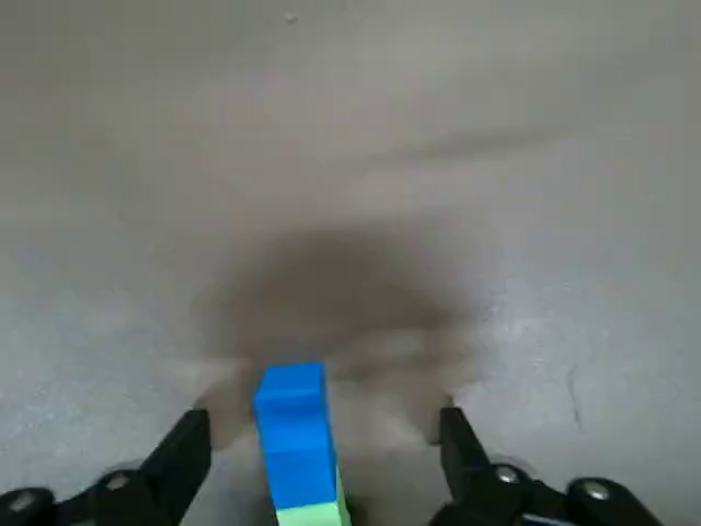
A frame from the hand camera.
**How far does pixel (611, 278) lie from the point of view of this shot (cm)?**
14cm.

**How far back from the lens is pixel (433, 163) (cm)?**
13cm.

**Checking: how far is pixel (169, 173) from my camera right now (cm)?**
13cm.

**Could you estimate how far pixel (636, 344) is from the camera (cm)?**
14cm.

**What's the 3D distance pixel (232, 207) to pixel (620, 267) (cm)?**
13cm.

